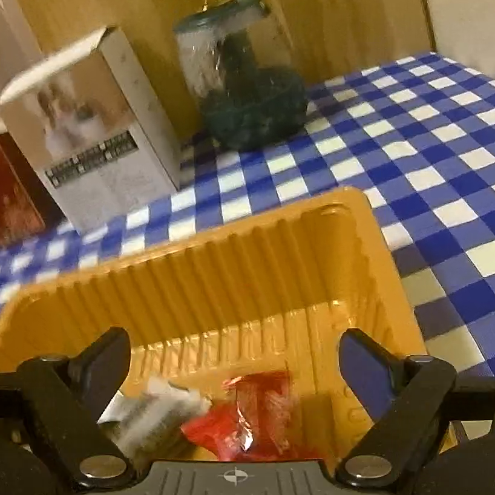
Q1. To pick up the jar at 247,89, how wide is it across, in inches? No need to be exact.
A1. 5 inches.

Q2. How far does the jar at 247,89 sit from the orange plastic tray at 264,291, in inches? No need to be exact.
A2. 10 inches.

